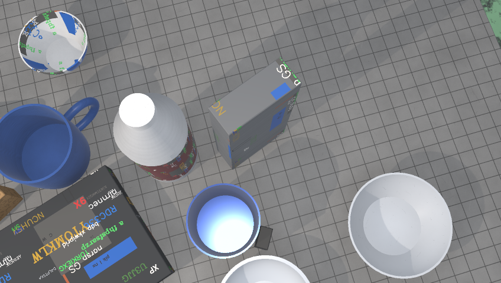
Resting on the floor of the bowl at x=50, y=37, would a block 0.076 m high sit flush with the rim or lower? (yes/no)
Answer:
No
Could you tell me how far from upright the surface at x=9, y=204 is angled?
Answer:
0°
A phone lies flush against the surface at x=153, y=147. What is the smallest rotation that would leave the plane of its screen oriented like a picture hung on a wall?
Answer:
29°
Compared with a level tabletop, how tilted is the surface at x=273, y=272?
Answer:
33°
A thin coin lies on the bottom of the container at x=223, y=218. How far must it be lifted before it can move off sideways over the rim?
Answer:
0.067 m
